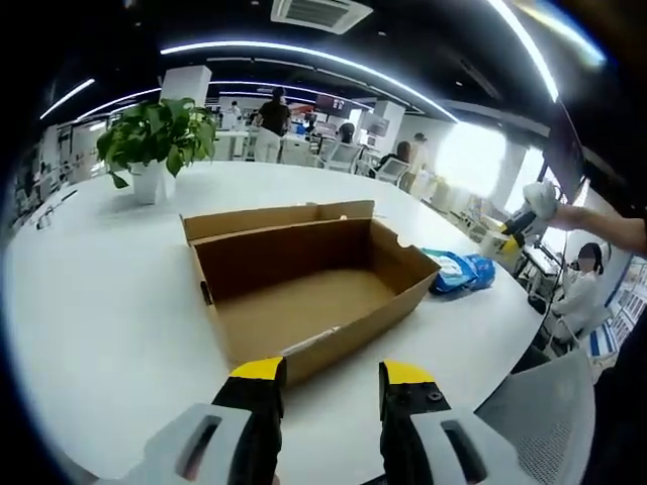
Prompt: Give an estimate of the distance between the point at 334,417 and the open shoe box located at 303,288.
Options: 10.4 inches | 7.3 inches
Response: 7.3 inches

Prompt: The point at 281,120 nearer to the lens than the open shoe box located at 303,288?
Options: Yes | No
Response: No

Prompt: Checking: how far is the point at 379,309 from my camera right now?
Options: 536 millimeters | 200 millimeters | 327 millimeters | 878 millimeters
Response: 200 millimeters

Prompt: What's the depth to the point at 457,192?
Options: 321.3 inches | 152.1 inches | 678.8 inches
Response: 152.1 inches

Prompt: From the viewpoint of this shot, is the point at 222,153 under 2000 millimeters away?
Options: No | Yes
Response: No

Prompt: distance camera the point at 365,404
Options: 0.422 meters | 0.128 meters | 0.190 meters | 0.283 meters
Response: 0.190 meters

